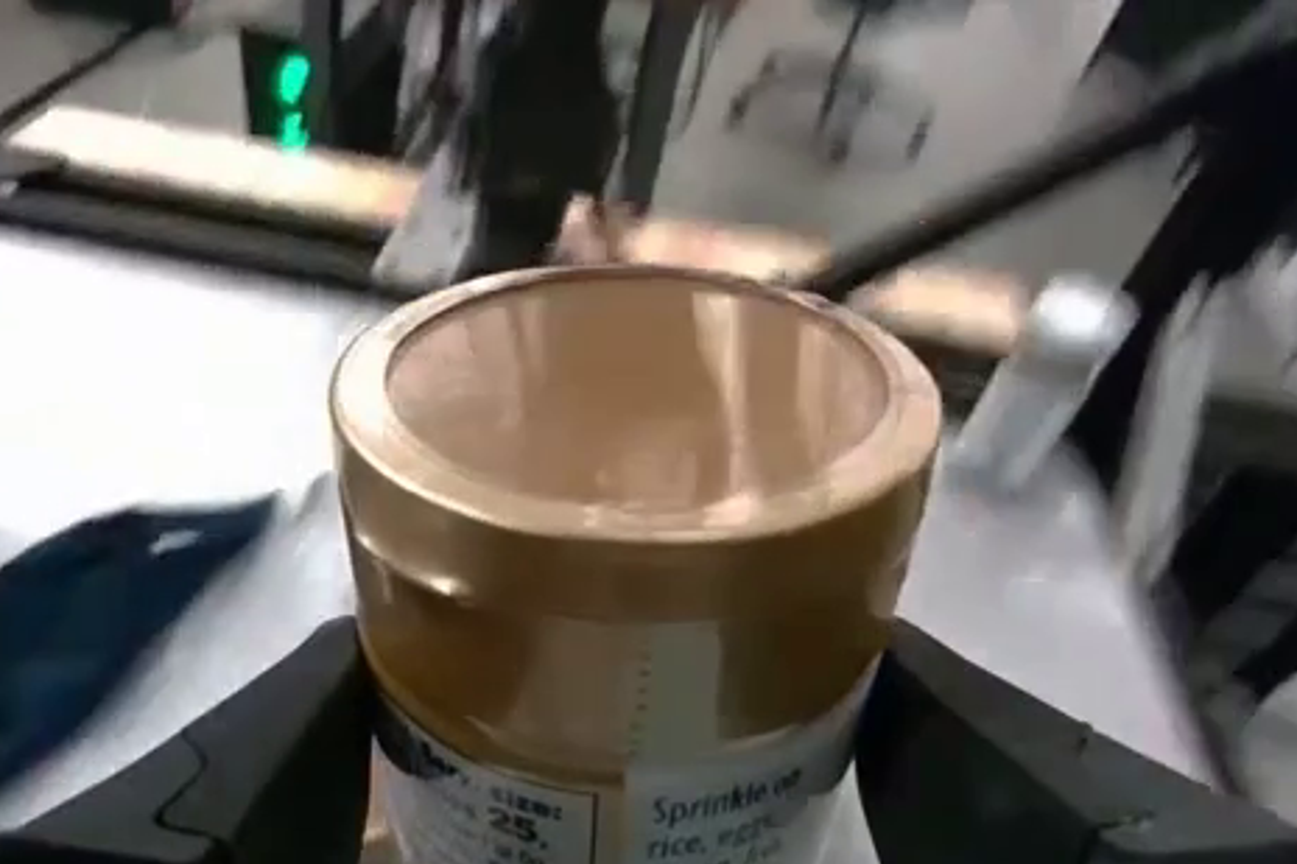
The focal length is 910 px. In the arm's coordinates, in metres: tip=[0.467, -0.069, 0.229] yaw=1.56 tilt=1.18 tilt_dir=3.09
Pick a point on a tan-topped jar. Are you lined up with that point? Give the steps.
Tan-topped jar: pixel (633, 605)
Spot straight below the gripper: (607, 669)
Error right in the image ~ -0.005 m, after correcting for the viewing angle (in raw pixels, the point is right of the landing spot)
Error up in the image ~ -0.023 m, after correcting for the viewing angle (in raw pixels, the point is above the landing spot)
Image right, in the arm's axes = (cos(yaw), sin(yaw)) = (cos(1.56), sin(1.56)) = (0.011, 1.000)
Image up, in the arm's axes = (-sin(yaw), cos(yaw)) = (-1.000, 0.011)
Move = error right * image right + error up * image up = -0.005 * (0.011, 1.000) + (-0.023) * (-1.000, 0.011) = (0.023, -0.005) m
Goal = tip + move = (0.467, -0.069) + (0.023, -0.005) = (0.490, -0.074) m
Distance to move = sqrt(0.023**2 + (-0.005)**2) = 0.024 m
Lined up (within 0.02 m)? 0.024 >= 0.02, so no
